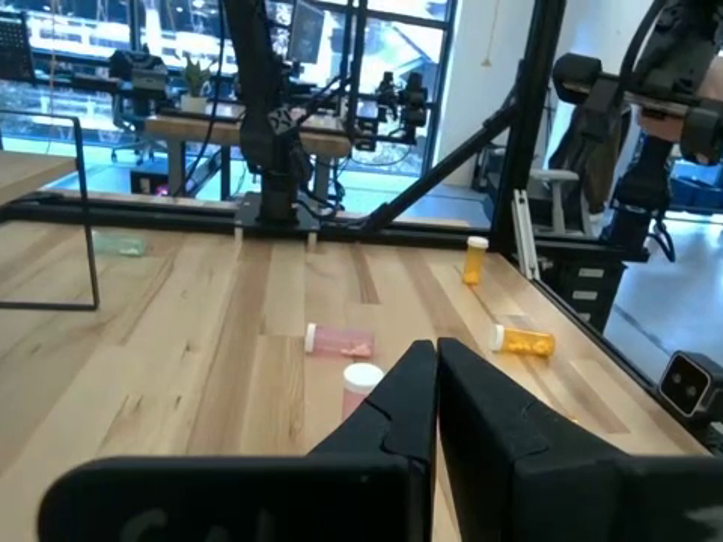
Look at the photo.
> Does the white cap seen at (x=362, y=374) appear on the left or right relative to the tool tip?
left
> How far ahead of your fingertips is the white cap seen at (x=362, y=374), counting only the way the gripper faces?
about 0.184 meters
